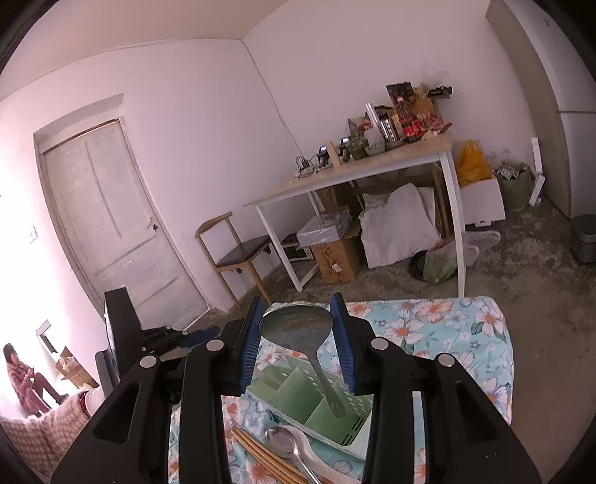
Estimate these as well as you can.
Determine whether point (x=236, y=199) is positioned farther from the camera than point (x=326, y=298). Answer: yes
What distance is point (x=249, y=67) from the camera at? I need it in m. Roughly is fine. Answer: 2.1 m
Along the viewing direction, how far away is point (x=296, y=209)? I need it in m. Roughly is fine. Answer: 2.5 m
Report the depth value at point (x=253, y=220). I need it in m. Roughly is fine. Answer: 2.1 m
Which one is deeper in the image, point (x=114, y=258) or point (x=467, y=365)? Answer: point (x=114, y=258)
